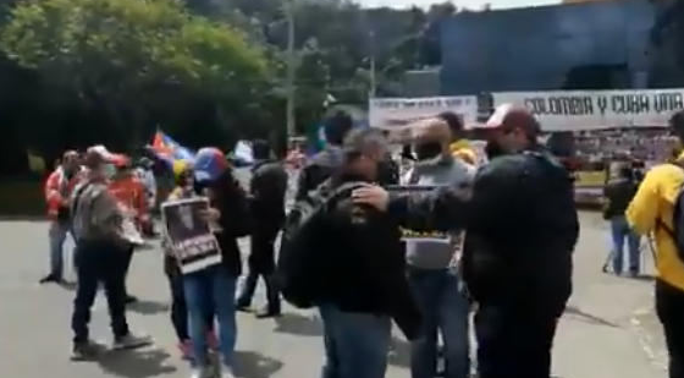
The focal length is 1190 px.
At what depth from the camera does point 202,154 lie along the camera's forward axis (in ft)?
25.3

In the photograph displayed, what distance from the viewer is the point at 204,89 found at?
122 feet

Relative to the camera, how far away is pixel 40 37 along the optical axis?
33.9 metres

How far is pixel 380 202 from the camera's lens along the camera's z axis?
5.13 meters

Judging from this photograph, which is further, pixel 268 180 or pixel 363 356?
pixel 268 180

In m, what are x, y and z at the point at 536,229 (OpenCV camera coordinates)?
(0.76, 0.16, 4.66)

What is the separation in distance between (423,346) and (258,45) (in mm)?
46701

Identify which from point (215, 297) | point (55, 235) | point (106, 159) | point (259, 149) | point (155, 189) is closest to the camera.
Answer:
point (215, 297)

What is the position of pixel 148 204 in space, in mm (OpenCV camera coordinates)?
(-2628, 216, 16145)

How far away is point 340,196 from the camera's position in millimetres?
5297

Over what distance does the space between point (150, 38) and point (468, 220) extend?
103ft

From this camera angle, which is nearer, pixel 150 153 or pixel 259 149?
pixel 150 153

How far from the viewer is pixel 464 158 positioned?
700 centimetres

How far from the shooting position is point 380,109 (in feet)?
85.0

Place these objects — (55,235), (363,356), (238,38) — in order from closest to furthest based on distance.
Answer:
(363,356), (55,235), (238,38)

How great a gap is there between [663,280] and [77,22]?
30627mm

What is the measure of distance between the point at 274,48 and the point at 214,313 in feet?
170

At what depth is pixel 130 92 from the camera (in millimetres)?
33733

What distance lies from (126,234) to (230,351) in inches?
65.6

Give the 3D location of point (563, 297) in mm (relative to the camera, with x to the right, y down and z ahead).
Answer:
(891, 437, 4793)

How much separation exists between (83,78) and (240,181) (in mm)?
26224

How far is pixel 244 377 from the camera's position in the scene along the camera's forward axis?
818 centimetres

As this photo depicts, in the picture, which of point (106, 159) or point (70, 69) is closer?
point (106, 159)
